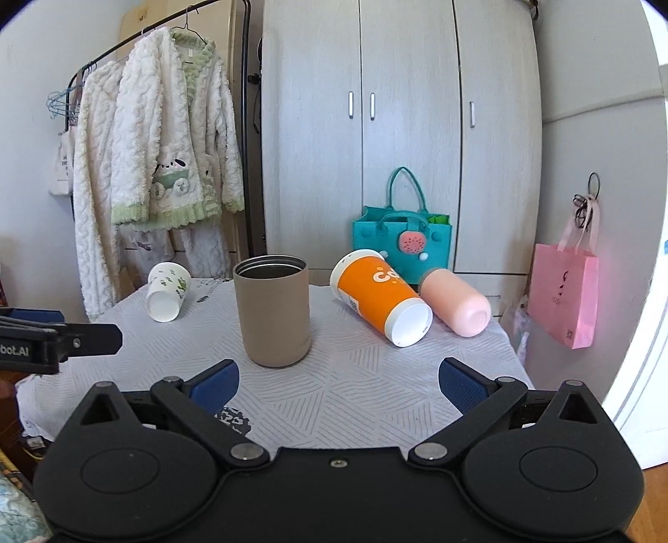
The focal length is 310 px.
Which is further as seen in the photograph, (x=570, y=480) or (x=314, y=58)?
(x=314, y=58)

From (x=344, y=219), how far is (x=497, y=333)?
0.779 metres

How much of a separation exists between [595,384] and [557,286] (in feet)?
1.072

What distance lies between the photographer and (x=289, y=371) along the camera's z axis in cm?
30.8

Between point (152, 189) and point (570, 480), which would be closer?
point (570, 480)

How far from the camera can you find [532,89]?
2.670ft

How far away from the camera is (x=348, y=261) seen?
0.413 meters

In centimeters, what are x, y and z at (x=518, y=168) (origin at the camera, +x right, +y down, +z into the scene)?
(67.8, -45.8, 94.6)

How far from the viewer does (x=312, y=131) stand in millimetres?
954

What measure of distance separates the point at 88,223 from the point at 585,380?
5.137 ft

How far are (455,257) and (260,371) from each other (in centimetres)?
96.4

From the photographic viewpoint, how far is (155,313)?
15.13 inches

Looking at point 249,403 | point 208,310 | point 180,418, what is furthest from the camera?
point 208,310

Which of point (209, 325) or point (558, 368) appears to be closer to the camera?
point (209, 325)

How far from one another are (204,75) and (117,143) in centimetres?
38.0

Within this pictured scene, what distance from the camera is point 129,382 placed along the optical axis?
26.9 cm

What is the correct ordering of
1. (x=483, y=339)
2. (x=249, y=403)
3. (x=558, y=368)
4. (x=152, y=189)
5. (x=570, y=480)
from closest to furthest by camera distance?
1. (x=570, y=480)
2. (x=249, y=403)
3. (x=483, y=339)
4. (x=152, y=189)
5. (x=558, y=368)

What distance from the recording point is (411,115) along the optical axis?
91.0 centimetres

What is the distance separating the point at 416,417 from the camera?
0.810ft

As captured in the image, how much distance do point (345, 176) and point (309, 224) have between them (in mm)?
212

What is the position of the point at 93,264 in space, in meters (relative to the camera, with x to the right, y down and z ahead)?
(-0.769, -0.086, 0.762)

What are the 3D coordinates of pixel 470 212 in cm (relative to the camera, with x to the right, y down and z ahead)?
(48.5, -28.5, 102.4)

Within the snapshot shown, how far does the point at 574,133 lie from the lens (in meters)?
0.704
